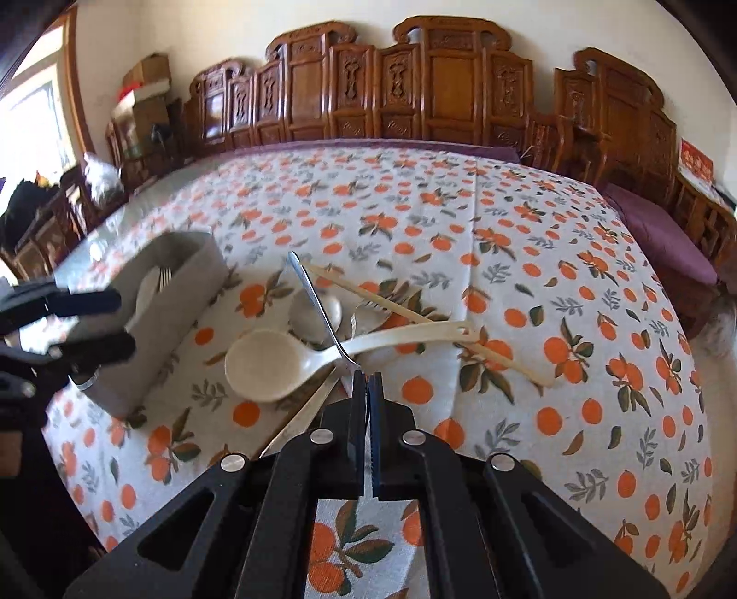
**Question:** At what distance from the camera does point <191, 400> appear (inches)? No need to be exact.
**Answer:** Point <191, 400> sits about 7 inches away.

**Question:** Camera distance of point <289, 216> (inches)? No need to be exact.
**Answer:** The depth is 15 inches.

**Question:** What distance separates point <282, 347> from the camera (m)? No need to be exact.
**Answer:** Its depth is about 0.20 meters.

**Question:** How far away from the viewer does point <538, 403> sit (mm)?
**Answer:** Close to 163 millimeters.

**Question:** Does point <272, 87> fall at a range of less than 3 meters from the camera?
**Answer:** yes

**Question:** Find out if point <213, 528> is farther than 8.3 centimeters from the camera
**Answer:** no

